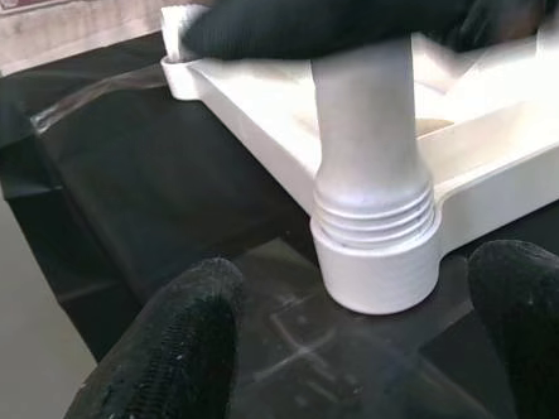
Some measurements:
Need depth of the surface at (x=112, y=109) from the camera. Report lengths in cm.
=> 46 cm.
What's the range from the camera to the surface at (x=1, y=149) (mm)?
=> 693 mm.
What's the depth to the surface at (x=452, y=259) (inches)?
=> 9 in.
